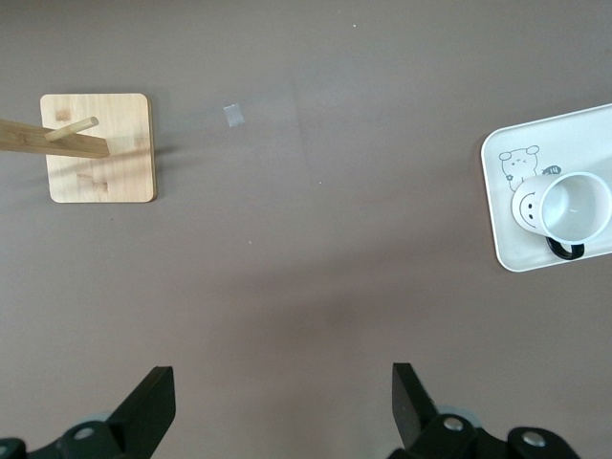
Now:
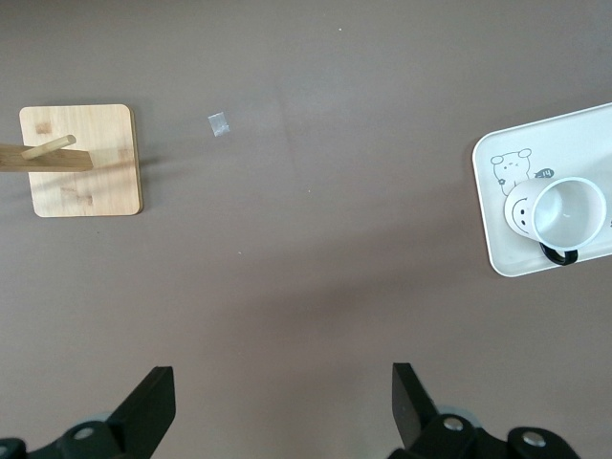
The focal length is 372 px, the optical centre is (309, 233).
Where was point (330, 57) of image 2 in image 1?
[344, 53]
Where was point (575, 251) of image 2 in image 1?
[581, 246]
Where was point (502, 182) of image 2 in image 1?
[510, 177]
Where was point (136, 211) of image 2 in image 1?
[149, 199]
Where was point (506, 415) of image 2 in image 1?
[507, 415]
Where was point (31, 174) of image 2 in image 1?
[49, 159]
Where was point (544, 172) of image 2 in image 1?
[551, 169]
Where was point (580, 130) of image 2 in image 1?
[588, 128]
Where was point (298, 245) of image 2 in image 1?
[308, 235]
